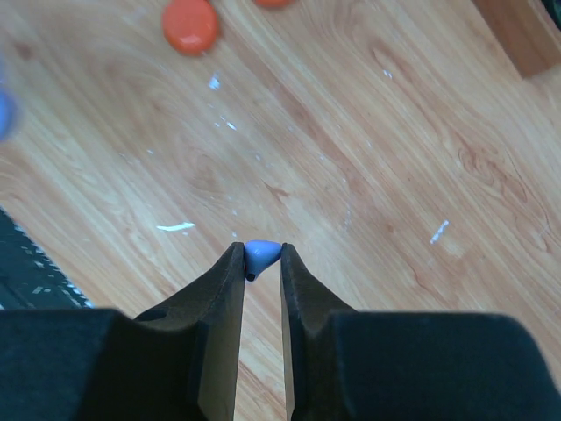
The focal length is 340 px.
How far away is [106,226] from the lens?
1.042 feet

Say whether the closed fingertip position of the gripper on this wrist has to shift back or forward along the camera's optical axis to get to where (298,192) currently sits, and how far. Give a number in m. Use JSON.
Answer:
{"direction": "forward", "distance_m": 0.171}

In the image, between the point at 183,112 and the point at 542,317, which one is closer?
the point at 183,112

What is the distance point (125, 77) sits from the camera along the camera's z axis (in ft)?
1.015

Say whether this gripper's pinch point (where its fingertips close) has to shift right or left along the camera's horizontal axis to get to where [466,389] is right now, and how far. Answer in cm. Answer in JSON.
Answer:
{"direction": "right", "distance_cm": 2.3}

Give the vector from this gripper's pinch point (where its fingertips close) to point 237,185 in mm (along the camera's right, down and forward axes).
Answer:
(-32, -41, 169)

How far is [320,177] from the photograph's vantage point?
319 millimetres

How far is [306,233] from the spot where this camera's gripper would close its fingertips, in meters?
0.176

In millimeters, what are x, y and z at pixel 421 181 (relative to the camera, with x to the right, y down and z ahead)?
(135, -25, 321)

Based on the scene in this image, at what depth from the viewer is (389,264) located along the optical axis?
0.326 m

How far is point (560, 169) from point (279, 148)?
10.65 inches

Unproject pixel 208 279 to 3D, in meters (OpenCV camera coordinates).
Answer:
(-0.021, 0.021, 0.102)

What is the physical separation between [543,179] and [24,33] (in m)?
0.502

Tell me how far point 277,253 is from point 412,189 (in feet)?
0.741

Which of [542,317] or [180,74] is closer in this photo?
[180,74]

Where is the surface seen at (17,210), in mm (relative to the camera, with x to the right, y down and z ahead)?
(-244, 3, 315)

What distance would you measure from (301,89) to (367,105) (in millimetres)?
64

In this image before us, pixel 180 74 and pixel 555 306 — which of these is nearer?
pixel 180 74

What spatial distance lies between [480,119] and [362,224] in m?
0.149

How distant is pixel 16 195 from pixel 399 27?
1.272 ft

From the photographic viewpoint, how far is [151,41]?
12.12 inches

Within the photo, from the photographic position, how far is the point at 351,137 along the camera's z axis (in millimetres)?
317

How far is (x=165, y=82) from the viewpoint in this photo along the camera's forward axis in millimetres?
310

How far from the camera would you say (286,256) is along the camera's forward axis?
0.413 feet

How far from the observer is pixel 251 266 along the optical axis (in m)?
0.136
